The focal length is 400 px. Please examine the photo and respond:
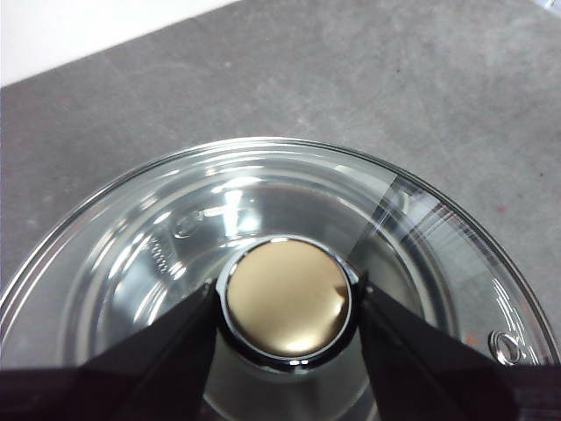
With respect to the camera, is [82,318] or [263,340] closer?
[263,340]

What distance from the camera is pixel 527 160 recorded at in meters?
0.51

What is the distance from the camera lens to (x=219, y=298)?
0.12 m

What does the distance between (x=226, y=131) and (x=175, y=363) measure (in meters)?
0.45

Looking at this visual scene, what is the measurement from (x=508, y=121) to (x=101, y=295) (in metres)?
0.56

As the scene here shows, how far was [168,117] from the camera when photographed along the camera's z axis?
519 millimetres

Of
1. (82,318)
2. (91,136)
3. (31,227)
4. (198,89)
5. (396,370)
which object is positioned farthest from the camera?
(198,89)

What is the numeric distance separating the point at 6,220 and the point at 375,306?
46.6 cm

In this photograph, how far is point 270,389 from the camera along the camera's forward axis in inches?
5.25

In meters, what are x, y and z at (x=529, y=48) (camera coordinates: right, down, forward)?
(0.394, -0.264, 0.648)

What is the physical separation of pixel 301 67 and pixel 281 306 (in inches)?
21.09

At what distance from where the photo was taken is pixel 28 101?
1.747ft

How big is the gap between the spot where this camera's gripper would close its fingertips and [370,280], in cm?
8.9

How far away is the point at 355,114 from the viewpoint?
1.784 ft

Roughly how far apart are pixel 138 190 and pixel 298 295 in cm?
11.9

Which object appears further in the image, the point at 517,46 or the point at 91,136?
the point at 517,46

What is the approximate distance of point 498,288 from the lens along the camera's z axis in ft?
0.59

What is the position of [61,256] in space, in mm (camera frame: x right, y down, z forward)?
(-101, 20, 180)

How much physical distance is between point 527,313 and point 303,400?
0.11 m

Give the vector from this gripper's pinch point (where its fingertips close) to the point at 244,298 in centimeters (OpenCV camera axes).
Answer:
(-1.2, -0.2, -1.9)

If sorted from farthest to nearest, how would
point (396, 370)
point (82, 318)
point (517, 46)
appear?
1. point (517, 46)
2. point (82, 318)
3. point (396, 370)

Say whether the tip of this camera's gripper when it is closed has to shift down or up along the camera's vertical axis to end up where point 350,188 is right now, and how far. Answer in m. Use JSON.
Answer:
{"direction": "up", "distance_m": 0.039}

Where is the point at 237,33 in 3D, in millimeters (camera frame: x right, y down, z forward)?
(-77, -279, 629)

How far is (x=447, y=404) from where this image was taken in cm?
7.1

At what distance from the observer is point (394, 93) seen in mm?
572

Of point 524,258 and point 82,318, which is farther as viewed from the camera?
point 524,258

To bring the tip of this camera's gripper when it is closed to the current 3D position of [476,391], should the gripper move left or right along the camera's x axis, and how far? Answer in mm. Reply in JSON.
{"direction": "right", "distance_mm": 30}
